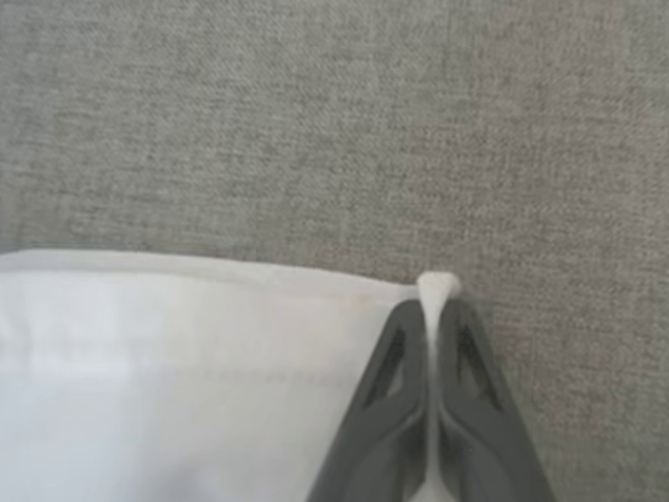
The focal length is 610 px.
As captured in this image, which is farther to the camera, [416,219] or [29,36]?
[29,36]

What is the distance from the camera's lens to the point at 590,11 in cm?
10.9

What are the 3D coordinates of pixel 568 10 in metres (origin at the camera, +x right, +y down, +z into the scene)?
(0.044, -0.046, 0.110)

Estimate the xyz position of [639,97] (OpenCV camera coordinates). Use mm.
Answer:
(56, -28, 104)

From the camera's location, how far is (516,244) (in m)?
0.104

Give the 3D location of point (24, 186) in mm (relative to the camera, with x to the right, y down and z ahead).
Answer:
(-59, -13, 129)

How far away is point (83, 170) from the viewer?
12.7cm

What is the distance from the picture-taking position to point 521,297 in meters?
0.102

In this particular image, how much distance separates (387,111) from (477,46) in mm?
21

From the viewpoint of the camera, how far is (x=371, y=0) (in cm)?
12.0

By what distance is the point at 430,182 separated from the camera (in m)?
0.109

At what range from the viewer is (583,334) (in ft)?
0.323

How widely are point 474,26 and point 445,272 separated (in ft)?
0.158

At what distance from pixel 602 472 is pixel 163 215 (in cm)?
9.0

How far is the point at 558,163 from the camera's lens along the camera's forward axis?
0.105 meters

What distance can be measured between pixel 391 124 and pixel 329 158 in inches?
0.52

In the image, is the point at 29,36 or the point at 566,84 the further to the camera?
the point at 29,36

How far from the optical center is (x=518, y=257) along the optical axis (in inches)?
4.06

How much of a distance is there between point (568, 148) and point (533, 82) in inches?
0.57

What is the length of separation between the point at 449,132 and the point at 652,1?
0.047 m

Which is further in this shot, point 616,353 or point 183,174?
point 183,174
